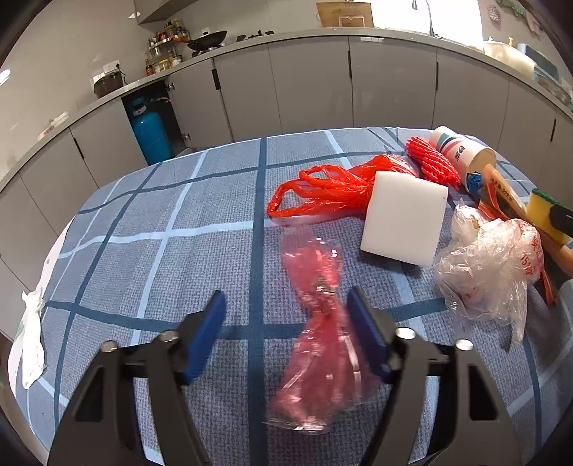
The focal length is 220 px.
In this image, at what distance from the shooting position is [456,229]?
11.9cm

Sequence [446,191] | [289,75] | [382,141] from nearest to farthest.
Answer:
[446,191] → [382,141] → [289,75]

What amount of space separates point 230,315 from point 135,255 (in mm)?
137

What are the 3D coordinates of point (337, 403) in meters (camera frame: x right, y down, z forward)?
(0.026, 0.081, 0.083)

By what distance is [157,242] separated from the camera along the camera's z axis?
20.9 cm

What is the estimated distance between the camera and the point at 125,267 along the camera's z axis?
7.45 inches

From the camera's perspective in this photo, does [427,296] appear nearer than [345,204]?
Yes

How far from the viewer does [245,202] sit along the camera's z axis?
23.2cm

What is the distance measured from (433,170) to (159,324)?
0.953ft

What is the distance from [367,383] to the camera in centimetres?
8.7

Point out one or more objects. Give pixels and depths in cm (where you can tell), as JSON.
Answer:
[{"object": "crumpled pink-red wrapper", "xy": [318, 337], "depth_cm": 10.8}, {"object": "white foam block", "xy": [404, 222], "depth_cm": 12.8}, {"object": "clear crumpled bag", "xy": [491, 265]}, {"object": "paper cup", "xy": [462, 153], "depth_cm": 17.9}, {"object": "blue checked tablecloth", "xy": [161, 233], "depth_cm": 21.9}, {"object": "blue gas cylinder", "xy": [150, 132], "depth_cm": 128.1}]

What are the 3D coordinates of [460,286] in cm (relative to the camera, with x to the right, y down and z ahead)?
(10.7, 3.1, 10.1)

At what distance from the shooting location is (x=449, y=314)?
4.48 inches

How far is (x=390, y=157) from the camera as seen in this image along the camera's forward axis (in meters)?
0.17

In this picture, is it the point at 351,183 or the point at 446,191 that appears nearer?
the point at 446,191

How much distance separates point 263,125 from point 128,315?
1.32 m

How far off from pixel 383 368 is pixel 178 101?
1805 millimetres

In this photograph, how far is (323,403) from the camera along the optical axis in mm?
84
